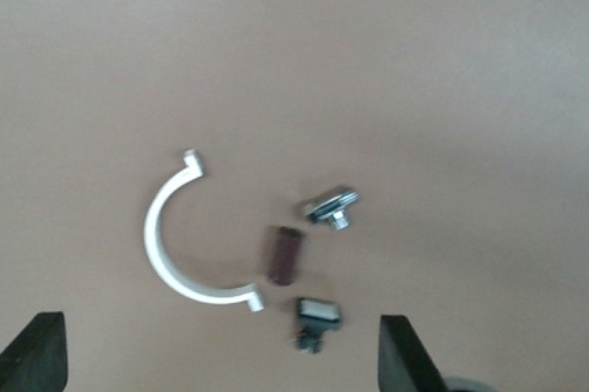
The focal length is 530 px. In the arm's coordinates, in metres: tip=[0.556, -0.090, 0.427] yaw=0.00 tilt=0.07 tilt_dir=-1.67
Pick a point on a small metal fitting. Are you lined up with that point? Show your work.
Small metal fitting: pixel (326, 207)
Spot straight below the gripper: (249, 137)
Offset right in the picture ≈ 0.083 m
Offset up in the picture ≈ -0.078 m
Picture right, in the arm's axes = (cos(yaw), sin(yaw)) = (cos(0.00), sin(0.00)) = (1.000, 0.000)
Picture up, in the arm's axes = (-sin(yaw), cos(yaw)) = (0.000, 1.000)
Move = offset right · picture right + offset up · picture up = 0.083 · (1.000, 0.000) + (-0.078) · (0.000, 1.000) = (0.083, -0.078) m
New position = tip + move = (0.556, -0.090) + (0.083, -0.078) = (0.639, -0.168) m
Distance to move = √(0.083² + (-0.078)²) = 0.114 m
Lined up (within 0.02 m)? 0.114 ≥ 0.02, so no
